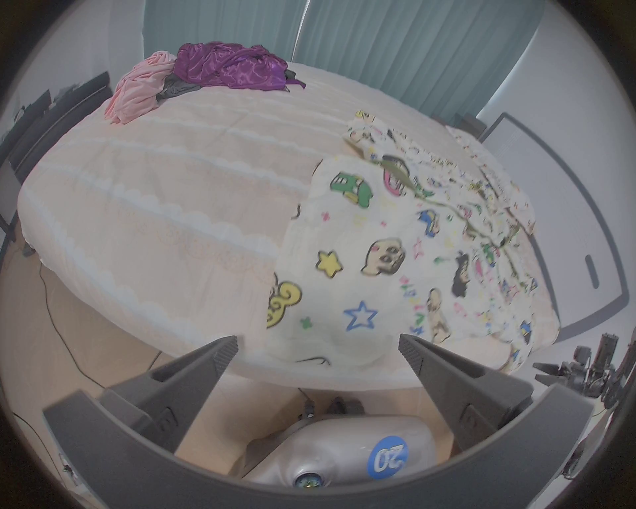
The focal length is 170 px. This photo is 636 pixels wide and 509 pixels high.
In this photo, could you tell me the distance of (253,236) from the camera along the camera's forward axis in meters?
0.13

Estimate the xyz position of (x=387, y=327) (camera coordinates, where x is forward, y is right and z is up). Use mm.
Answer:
(123, 55, -58)

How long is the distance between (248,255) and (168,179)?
0.408 feet

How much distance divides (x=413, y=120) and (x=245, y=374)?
0.96 meters

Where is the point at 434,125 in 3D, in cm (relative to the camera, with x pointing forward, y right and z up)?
(75.4, 71.7, 78.9)

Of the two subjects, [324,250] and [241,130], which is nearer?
[324,250]

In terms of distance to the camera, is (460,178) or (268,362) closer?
(268,362)

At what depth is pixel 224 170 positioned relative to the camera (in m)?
0.15

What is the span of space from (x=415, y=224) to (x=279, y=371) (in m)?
0.20

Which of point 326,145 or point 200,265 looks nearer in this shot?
point 200,265

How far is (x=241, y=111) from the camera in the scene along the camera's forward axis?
0.743 feet

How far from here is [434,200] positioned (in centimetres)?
22.0

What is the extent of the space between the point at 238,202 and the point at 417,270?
178 mm

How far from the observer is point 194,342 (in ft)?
0.30

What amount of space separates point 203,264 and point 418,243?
0.20 m

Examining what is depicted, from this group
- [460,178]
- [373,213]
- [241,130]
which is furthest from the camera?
[460,178]

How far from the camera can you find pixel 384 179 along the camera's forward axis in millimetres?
194

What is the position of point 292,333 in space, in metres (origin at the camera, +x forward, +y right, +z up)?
(0.105, -0.015, -0.051)

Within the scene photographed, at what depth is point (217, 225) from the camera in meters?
0.12

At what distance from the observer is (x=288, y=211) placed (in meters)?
0.15

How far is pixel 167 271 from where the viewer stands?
98 mm

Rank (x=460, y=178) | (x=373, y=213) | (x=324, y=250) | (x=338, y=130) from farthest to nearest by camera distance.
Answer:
(x=460, y=178), (x=338, y=130), (x=373, y=213), (x=324, y=250)

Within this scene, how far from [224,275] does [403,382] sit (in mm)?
178
